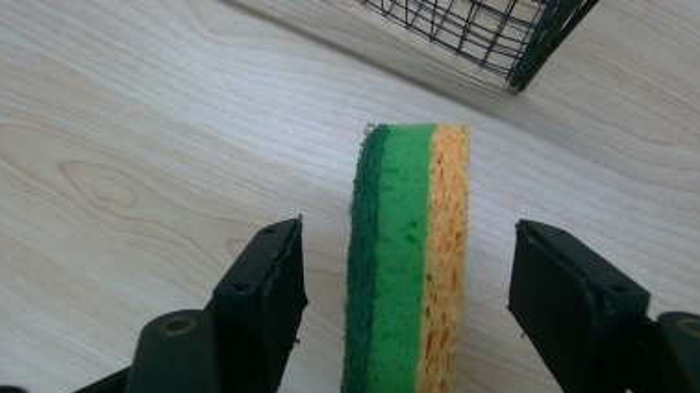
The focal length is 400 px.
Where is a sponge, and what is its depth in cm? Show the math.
Position in the image: (408, 210)
Edges: (349, 279), (461, 285)
Size in pixels = √((461 - 349)² + (285 - 279)²) = 112 px
True size ≈ 2.5 cm
Distance = focal length · true size / size in pixels = 400 · 2.5 / 112 = 8.9 cm
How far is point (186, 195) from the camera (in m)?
0.199
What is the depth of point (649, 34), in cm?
18.4
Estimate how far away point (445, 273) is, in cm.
8.6
